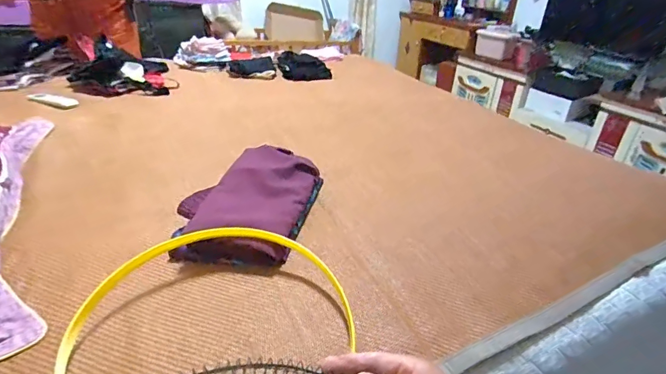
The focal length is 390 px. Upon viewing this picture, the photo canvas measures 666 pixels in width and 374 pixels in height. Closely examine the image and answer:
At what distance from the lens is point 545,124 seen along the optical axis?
7.723ft

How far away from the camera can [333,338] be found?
0.519 m

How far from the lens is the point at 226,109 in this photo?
123.0cm

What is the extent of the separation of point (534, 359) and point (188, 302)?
511mm

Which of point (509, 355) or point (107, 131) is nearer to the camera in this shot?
point (509, 355)

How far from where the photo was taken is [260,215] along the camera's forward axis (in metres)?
0.680

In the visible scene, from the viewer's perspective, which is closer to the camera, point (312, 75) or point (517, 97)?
point (312, 75)

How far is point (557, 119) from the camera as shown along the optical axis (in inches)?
87.42

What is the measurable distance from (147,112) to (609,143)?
6.835ft

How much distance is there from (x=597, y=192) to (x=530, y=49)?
152.4cm

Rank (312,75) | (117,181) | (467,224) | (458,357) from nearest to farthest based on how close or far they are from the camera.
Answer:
(458,357) → (467,224) → (117,181) → (312,75)

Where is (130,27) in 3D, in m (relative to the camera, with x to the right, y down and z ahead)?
(-0.780, -0.619, 1.614)

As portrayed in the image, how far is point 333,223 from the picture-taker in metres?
0.745

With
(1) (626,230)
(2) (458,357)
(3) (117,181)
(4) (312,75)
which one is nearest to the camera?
(2) (458,357)

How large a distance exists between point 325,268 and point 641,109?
77.20 inches

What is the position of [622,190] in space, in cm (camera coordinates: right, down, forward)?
(87.4, 1.1, 111.7)

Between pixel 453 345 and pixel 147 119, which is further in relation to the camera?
pixel 147 119

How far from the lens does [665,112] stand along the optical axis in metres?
1.619

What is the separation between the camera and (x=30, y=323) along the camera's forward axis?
1.769 ft

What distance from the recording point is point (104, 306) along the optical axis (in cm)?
56.5

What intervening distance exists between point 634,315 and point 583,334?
0.146 meters

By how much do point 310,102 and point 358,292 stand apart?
844mm

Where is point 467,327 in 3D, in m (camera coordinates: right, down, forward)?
(0.197, 0.206, 0.555)
